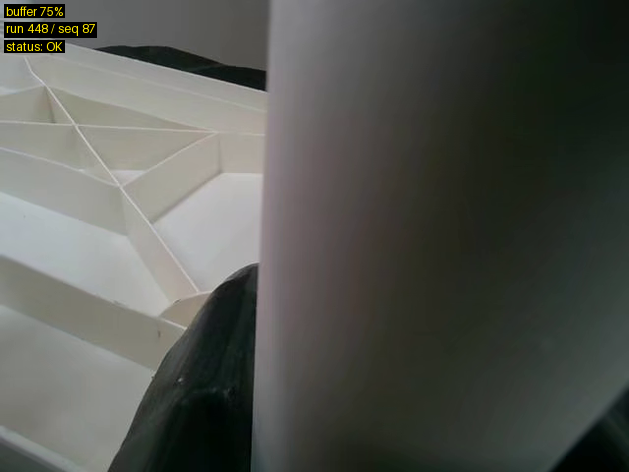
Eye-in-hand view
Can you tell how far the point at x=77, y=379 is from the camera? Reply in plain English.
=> The camera is 0.133 m from the point at x=77, y=379.
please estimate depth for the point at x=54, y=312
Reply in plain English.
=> Somewhere near 0.148 m.
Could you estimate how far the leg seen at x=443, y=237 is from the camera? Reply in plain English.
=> It's 0.050 m away.
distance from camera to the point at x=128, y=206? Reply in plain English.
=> Roughly 0.200 m.
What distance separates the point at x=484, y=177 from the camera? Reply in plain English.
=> Close to 0.047 m.
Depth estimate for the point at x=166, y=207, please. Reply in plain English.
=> It's 0.224 m away.
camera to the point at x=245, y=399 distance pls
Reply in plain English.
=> It's about 0.061 m away.
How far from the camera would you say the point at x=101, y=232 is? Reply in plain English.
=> 0.199 m.
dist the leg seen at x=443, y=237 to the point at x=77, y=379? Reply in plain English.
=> My estimate is 0.136 m.
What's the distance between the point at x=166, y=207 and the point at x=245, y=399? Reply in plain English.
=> 0.182 m
